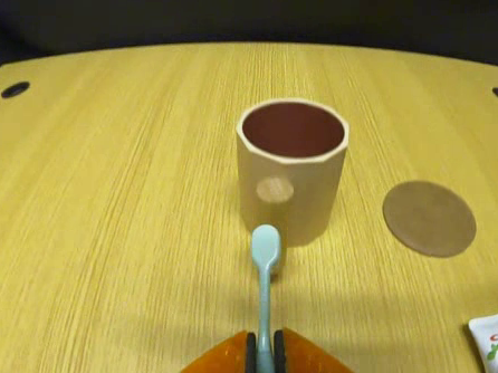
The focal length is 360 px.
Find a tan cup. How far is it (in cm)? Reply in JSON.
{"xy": [293, 133], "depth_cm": 23.1}
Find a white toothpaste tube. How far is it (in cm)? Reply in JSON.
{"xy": [496, 328], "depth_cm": 17.3}
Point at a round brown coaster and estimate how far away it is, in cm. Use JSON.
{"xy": [431, 222], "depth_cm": 25.5}
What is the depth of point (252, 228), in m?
0.234
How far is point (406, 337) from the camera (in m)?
0.193
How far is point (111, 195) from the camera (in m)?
0.268
